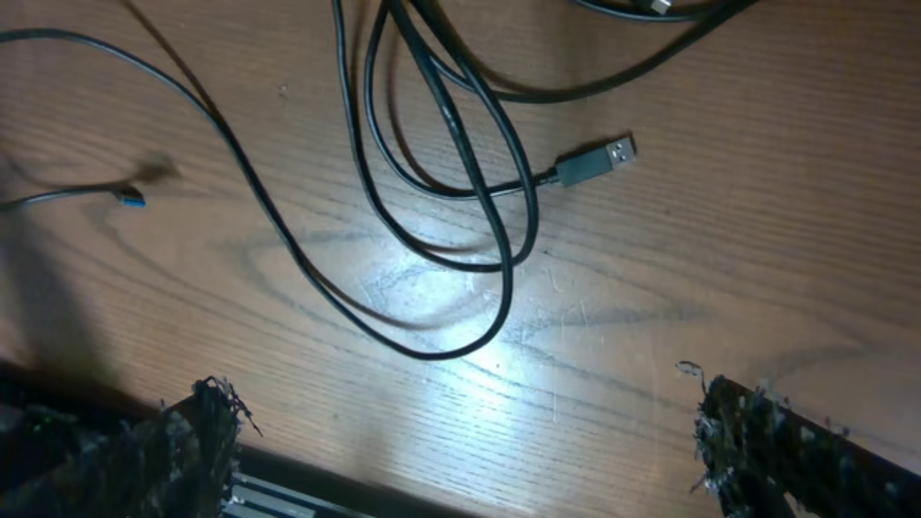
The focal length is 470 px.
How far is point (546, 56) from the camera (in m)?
0.237
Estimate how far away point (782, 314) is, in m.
0.253
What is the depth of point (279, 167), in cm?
28.6
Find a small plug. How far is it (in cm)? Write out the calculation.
Position in the image: (602, 158)
Edges: (556, 176), (633, 148)
Apparent size = sqrt((633 - 556)**2 + (176 - 148)**2) = 82 px
True size ~ 4.1 cm
Distance from the camera = focal length * true size / apparent size = 470 * 4.1 / 82 = 23.5 cm
